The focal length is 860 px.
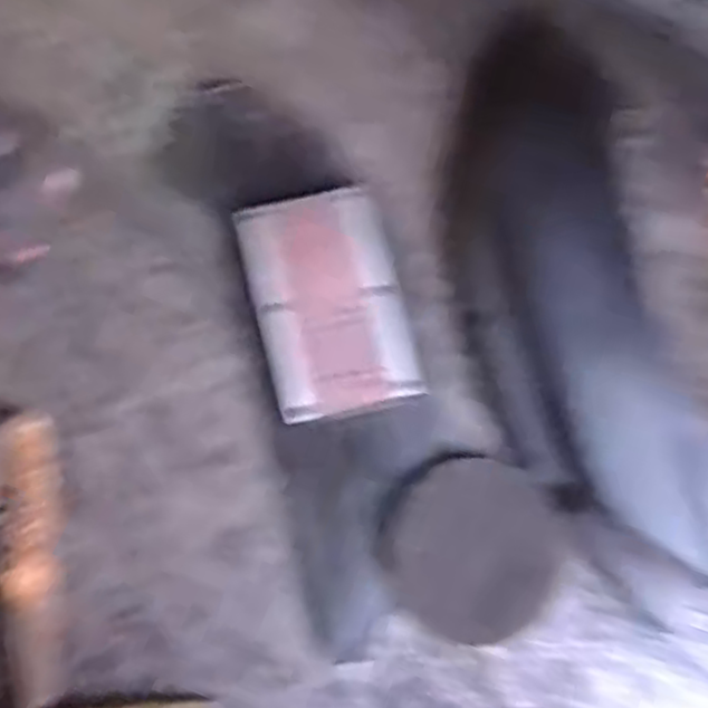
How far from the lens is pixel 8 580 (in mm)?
584

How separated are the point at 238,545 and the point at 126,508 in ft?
0.279

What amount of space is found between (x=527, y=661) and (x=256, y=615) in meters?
0.193

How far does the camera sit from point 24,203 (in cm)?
62.8

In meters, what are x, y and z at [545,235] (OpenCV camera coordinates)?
(0.138, -0.086, 0.621)

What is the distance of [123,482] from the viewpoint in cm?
62.7

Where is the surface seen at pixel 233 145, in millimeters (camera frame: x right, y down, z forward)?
(-93, -162, 674)

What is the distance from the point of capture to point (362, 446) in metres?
0.632

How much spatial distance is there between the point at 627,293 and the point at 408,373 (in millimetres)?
164

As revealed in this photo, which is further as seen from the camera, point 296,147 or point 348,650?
point 296,147

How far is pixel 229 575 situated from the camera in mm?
615

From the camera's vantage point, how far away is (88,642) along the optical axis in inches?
23.57

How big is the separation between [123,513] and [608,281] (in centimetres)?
38.2

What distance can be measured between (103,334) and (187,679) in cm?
25.6

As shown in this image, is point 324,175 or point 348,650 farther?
point 324,175

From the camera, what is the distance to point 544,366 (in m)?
0.619

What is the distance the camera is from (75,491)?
623 millimetres

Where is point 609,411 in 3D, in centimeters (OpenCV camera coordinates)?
(17.7, 4.0, 59.5)

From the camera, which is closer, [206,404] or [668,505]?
[668,505]

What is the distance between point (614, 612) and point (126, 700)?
0.344 m

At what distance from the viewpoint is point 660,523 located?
1.900ft
